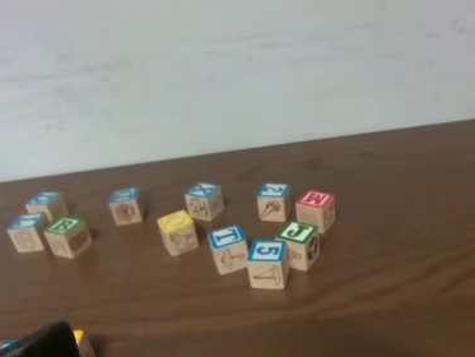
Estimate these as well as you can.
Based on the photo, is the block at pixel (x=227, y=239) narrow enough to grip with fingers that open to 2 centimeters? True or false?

false

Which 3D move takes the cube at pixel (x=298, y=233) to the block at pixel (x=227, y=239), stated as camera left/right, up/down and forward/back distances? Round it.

left 6 centimeters, down 0 centimeters, forward 0 centimeters

